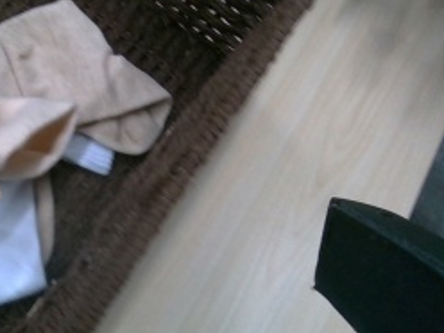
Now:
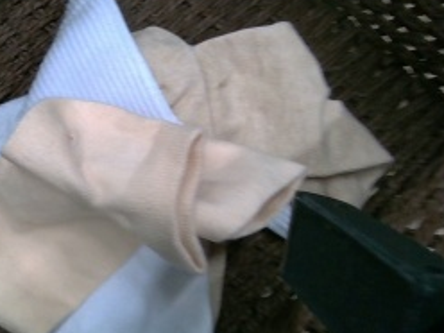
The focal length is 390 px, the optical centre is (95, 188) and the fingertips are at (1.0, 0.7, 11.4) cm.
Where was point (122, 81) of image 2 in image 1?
out of view
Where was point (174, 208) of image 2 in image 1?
out of view
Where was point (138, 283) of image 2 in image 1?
out of view
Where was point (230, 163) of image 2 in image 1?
[17, 111]
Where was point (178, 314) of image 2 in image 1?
[9, 248]
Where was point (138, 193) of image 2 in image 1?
out of view
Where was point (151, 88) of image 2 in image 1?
out of view
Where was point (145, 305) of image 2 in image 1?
out of view
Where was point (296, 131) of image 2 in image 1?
[87, 84]
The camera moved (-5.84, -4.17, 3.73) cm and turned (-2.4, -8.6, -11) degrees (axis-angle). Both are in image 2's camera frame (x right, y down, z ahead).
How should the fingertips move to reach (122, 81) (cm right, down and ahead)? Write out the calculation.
Same point in image 1: out of view, so can't triangulate
Depth: about 19.0 cm
Right of the camera = (x - centre x) * depth / focal length = (122 - 95) * 19.0 / 390 = 1.3 cm
Down from the camera = (y - centre y) * depth / focal length = (81 - 188) * 19.0 / 390 = -5.2 cm
Offset = (right, down, depth) - fingertips = (1.3, -5.2, 19.0) - (1.0, 0.7, 11.4) = (0.3, -5.9, 7.6) cm
Between the fingers? no
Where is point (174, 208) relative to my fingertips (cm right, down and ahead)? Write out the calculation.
Same point in image 1: out of view, so can't triangulate
Depth: about 13.7 cm
Right of the camera = (x - centre x) * depth / focal length = (174 - 95) * 13.7 / 390 = 2.8 cm
Down from the camera = (y - centre y) * depth / focal length = (208 - 188) * 13.7 / 390 = 0.7 cm
Offset = (right, down, depth) - fingertips = (2.8, 0.7, 13.7) - (1.0, 0.7, 11.4) = (1.8, 0.0, 2.3) cm
Between the fingers? no
